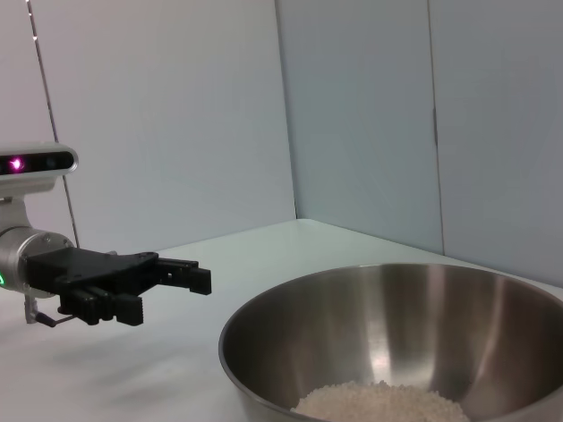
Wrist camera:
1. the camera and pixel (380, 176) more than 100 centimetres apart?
no
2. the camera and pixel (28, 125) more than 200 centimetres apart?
no
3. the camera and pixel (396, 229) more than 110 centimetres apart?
no
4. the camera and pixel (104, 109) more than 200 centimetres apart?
no
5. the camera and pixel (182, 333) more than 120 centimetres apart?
no
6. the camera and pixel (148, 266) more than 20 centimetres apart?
yes
